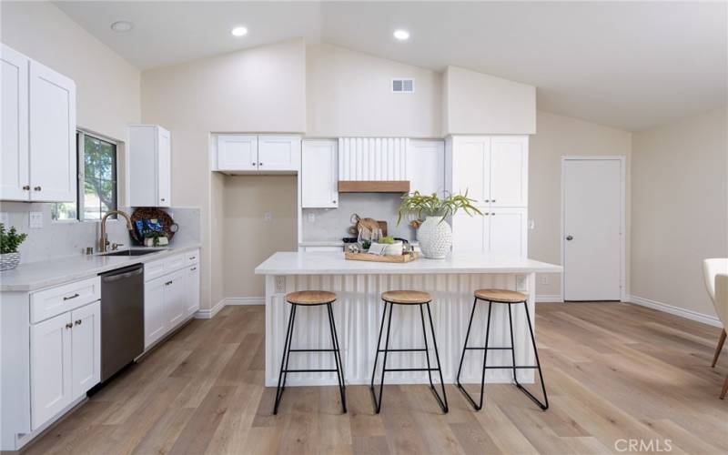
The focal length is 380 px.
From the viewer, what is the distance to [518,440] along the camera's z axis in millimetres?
2039

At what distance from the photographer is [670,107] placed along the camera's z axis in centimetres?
427

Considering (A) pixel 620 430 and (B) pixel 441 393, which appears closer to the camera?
(A) pixel 620 430

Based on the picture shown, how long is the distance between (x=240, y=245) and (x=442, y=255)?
322cm

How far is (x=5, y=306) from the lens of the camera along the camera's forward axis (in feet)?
6.23

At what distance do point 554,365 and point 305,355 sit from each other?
202cm

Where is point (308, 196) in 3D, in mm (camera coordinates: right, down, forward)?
(-683, -389, 4691)

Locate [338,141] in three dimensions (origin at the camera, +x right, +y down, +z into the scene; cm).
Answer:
(-32, -107, 470)

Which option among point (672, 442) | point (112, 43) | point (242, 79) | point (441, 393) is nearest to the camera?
point (672, 442)

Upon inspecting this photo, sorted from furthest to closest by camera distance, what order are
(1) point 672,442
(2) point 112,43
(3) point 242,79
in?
(3) point 242,79, (2) point 112,43, (1) point 672,442

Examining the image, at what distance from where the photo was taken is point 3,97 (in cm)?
208

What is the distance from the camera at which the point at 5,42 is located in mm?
2533

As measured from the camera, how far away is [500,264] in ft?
8.37

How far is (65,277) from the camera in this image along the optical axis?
2.14 m

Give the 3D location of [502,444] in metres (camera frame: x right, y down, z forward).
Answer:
(0.74, 1.15, 2.01)

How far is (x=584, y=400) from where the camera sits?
8.16 ft

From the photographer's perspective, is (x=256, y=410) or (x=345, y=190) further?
(x=345, y=190)

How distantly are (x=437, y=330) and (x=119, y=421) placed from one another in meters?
2.07

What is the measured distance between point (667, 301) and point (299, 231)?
4.67 m

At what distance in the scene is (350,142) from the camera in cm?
466

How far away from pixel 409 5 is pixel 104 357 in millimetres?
3767

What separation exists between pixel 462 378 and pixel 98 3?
4.10 meters
